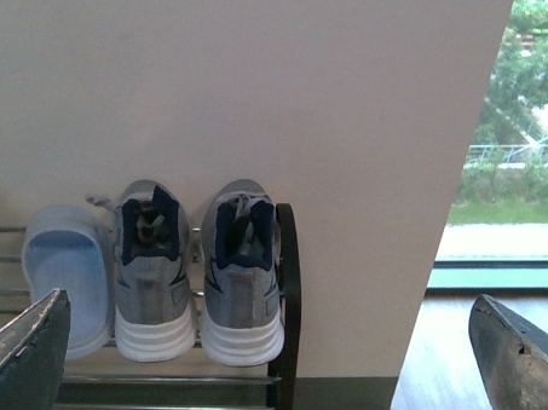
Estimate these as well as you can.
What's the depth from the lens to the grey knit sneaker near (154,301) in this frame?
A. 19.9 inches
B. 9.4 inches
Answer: A
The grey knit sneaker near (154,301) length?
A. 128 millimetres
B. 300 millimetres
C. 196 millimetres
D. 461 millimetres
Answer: C
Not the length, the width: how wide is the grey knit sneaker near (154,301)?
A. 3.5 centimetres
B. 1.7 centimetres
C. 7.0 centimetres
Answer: C
